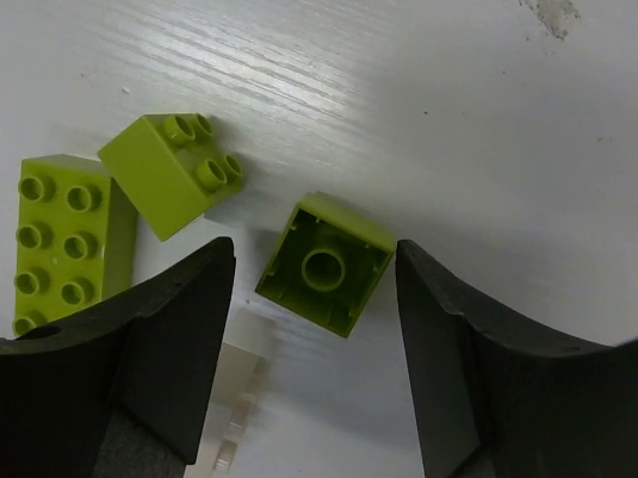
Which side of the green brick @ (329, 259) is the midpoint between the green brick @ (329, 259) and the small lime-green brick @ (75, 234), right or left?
Left
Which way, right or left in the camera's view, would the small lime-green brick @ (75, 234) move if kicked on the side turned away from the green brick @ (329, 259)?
Right
